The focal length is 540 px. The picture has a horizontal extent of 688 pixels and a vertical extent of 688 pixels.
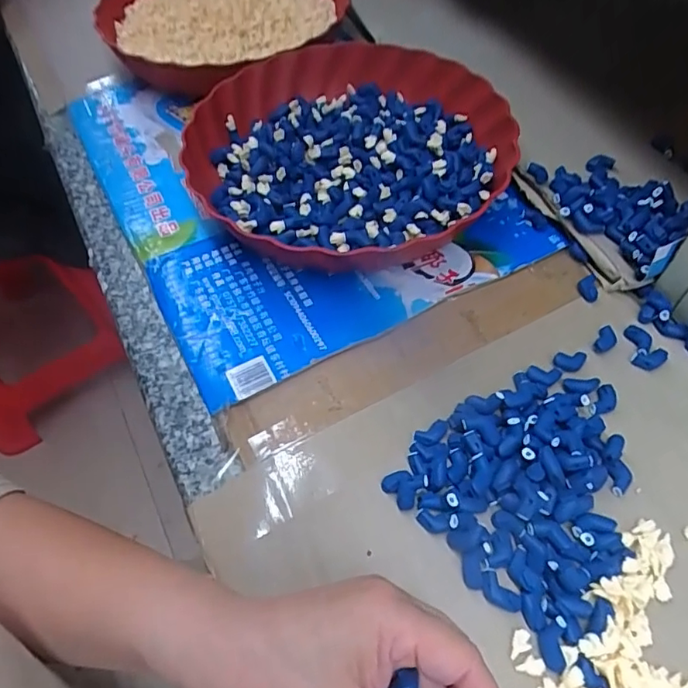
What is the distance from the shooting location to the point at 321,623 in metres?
0.211

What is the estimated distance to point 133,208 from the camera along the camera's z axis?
1.491ft

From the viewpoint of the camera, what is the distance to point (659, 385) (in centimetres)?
33.5

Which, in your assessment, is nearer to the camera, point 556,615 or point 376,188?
point 556,615

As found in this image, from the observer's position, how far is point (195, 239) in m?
0.418

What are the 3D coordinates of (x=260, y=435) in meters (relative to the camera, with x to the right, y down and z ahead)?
(-0.049, 0.054, 0.323)

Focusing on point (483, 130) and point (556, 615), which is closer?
point (556, 615)

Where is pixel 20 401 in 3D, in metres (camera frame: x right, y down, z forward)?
(-0.688, 0.123, 1.158)

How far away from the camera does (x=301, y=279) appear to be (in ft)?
1.279

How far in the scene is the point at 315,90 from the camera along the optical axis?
501 millimetres

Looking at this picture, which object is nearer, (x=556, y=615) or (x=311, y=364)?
(x=556, y=615)

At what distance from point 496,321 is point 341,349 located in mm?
107

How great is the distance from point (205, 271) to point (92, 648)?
24.7 cm

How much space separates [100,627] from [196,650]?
0.153ft

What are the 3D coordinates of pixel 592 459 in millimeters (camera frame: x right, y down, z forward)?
(130, 60, 285)

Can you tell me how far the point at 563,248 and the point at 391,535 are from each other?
0.810 ft

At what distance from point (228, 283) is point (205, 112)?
18.4cm

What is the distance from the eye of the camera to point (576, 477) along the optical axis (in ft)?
0.943

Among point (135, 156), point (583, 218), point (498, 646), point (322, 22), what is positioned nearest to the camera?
point (498, 646)

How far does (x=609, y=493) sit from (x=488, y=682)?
0.132 meters

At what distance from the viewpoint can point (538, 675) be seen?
9.73 inches

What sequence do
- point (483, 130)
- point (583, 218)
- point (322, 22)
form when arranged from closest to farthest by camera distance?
point (583, 218) < point (483, 130) < point (322, 22)

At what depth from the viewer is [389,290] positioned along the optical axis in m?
0.380
